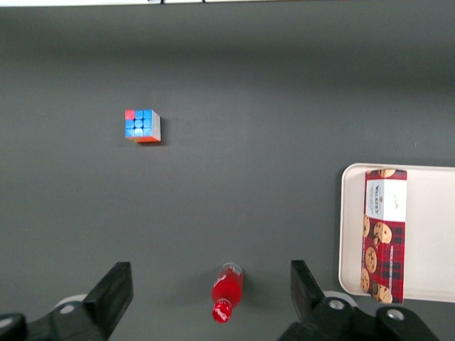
What about the red cookie box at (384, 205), within 30 in of the jaw tips?

yes

